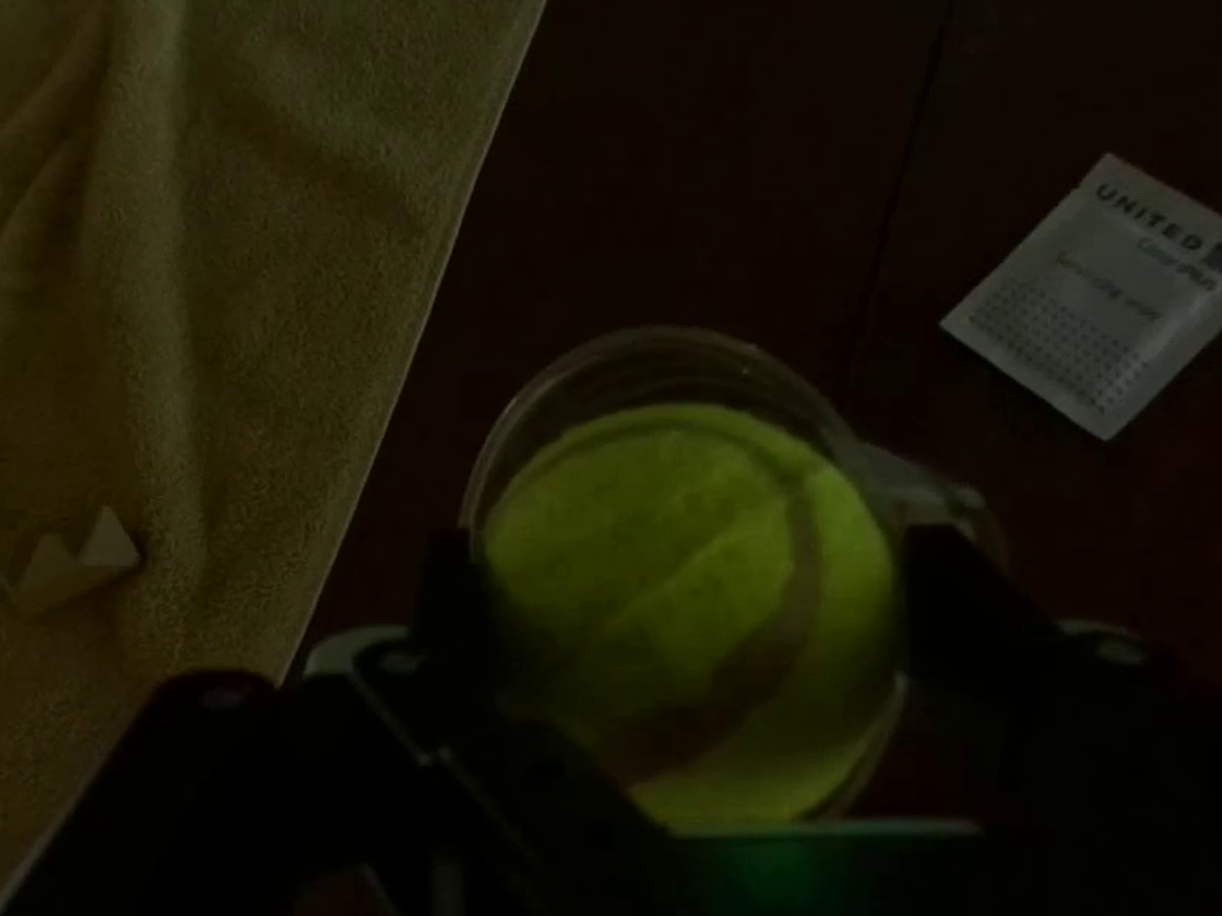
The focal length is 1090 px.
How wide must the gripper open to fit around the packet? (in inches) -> 3.1in
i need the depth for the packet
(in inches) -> 13.6in
